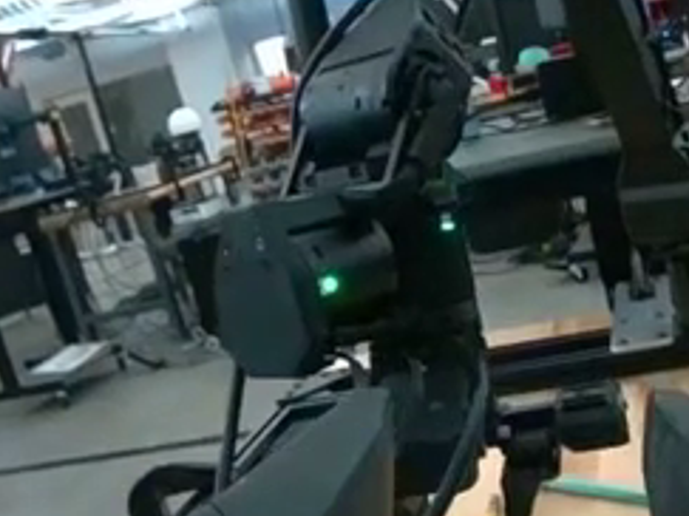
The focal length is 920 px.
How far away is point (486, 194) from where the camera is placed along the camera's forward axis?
101.7 centimetres

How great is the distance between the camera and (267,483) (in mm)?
81

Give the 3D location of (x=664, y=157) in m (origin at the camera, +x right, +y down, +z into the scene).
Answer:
(0.222, -0.070, 0.617)

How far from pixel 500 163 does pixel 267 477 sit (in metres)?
0.948

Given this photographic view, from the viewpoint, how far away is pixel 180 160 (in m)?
4.085

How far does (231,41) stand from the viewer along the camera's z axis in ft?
15.172

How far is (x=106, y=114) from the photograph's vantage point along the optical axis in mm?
4392

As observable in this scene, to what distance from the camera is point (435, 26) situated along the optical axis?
1.395ft

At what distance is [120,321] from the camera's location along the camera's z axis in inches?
163.60

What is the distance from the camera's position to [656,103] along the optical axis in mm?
593

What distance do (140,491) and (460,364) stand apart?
0.368m

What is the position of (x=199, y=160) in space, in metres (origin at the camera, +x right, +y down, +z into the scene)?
(-0.620, -0.428, 4.108)

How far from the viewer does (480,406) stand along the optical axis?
39.7 centimetres

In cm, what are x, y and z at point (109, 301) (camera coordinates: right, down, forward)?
(-101.6, 19.2, 413.8)

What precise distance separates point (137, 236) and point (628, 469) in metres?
3.745

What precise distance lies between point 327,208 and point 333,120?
0.165 feet
